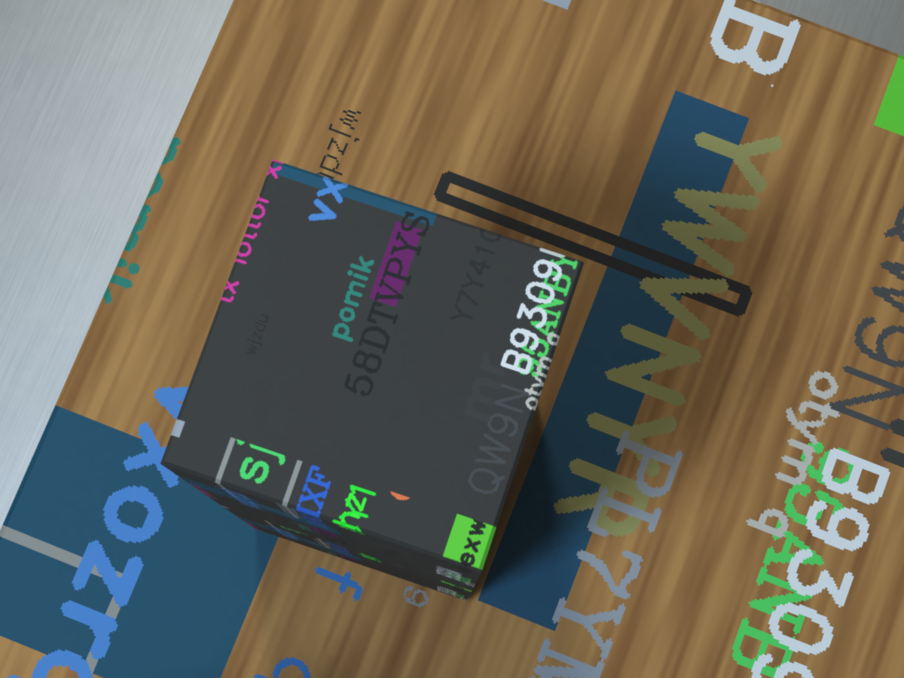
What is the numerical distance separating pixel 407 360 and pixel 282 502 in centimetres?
4.0

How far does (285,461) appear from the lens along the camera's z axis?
368mm

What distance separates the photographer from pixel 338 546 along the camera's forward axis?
475 mm

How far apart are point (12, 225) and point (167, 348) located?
0.900m

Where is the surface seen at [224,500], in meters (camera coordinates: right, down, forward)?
(-0.057, 0.040, 0.435)

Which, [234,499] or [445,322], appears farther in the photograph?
[234,499]

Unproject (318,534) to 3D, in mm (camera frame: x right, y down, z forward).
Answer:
(-34, 50, 445)

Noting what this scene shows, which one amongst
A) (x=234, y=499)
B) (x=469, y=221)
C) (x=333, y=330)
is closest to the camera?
(x=333, y=330)

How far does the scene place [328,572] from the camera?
0.555 metres

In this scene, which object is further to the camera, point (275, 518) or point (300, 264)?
point (275, 518)

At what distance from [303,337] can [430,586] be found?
0.598ft

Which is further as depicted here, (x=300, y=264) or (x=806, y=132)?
(x=806, y=132)

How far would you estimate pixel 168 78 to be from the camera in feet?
4.744

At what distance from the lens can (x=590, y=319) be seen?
1.873 feet

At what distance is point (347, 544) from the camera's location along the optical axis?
0.443m

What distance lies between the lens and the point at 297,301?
37.4cm

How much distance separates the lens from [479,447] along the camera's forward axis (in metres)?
0.368

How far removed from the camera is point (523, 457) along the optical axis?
562mm

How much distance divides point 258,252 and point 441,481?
6.3 cm

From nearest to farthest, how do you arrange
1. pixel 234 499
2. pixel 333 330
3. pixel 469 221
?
pixel 333 330, pixel 234 499, pixel 469 221

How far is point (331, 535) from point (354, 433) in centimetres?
6.6

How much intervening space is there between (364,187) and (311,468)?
225mm

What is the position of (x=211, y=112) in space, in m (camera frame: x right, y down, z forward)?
(-0.080, -0.076, 0.582)
